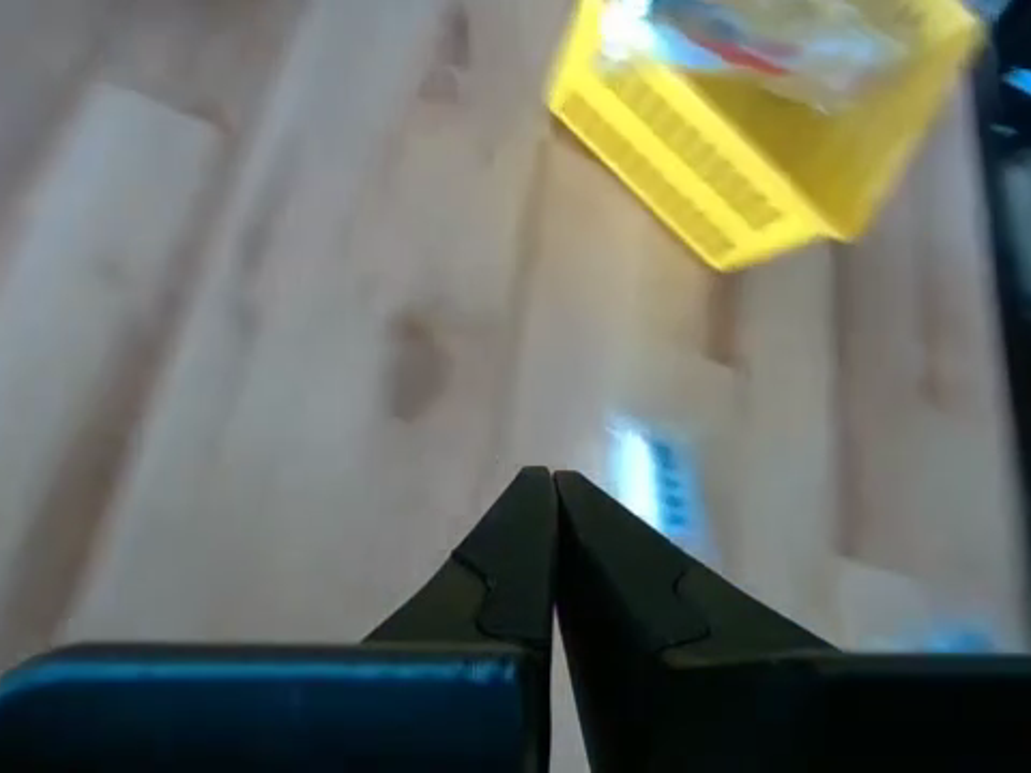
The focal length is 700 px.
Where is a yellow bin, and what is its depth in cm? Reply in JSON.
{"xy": [765, 174], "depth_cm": 20.3}
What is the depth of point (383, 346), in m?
0.204
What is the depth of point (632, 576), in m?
0.072
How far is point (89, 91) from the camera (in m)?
0.196
